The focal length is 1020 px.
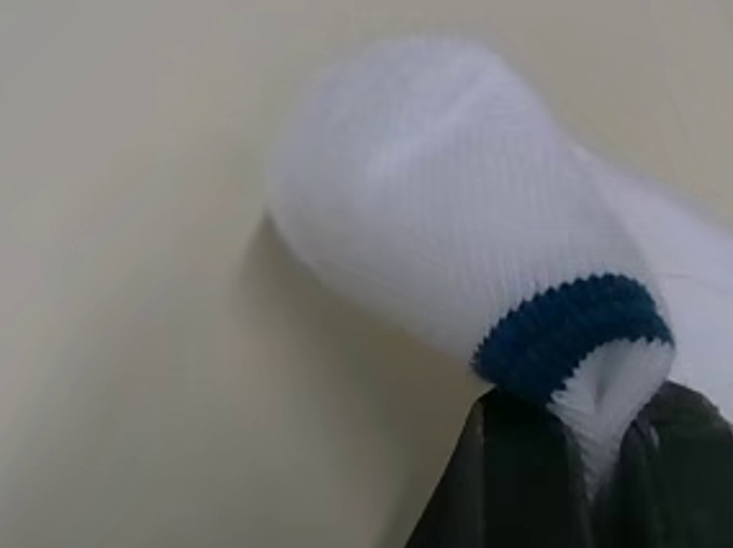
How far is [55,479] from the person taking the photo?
114 millimetres

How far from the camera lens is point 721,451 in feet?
0.229

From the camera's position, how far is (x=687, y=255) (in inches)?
4.31

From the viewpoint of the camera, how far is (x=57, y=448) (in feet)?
0.382

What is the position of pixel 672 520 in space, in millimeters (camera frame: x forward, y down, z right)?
(65, 16, 20)

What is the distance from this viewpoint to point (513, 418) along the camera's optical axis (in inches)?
2.93

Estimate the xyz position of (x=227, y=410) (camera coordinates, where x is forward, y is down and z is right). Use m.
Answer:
(0.116, 0.015, -0.015)

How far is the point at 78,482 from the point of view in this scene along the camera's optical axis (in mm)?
114

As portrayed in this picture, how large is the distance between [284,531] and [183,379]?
0.023 metres

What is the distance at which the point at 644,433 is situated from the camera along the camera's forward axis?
0.071m

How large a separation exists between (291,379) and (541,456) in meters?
0.050

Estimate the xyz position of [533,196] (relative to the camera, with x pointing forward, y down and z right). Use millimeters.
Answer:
(89, -7, 15)

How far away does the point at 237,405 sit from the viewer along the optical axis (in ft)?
0.381

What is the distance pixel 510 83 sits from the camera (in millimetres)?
104

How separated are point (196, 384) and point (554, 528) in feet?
0.203
